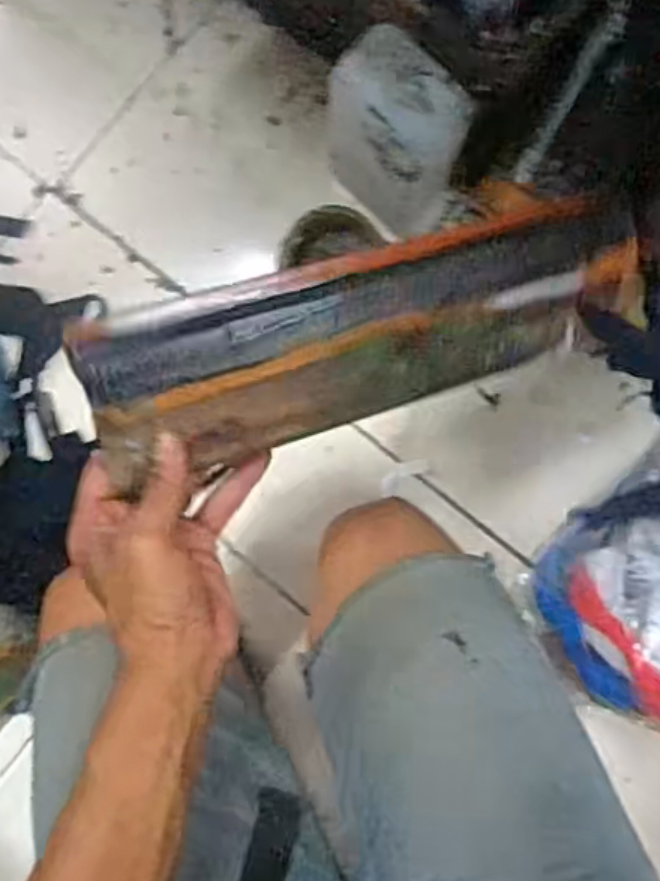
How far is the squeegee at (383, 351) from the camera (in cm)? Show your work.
Opposite edges: (91, 414), (639, 258)
Actual span ~ 31.9 cm
Span in pixels = sqrt((639 - 91)**2 + (414 - 258)**2) = 570 px
Focal length ~ 860 px
Distance = focal length * actual span / span in pixels = 860 * 31.9 / 570 = 48.1 cm
